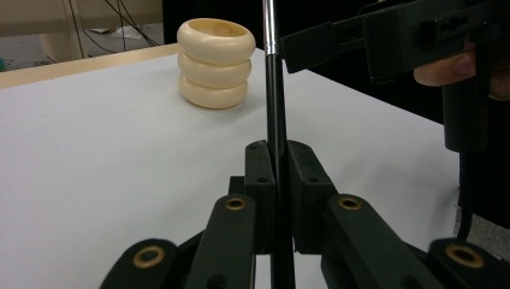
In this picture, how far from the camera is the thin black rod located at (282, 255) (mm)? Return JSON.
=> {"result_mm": 80}
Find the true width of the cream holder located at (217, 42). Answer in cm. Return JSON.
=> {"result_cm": 9.5}
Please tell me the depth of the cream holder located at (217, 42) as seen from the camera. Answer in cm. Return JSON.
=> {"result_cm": 30.9}
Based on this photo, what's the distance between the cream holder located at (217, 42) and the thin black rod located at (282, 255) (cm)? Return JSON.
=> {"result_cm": 28.1}
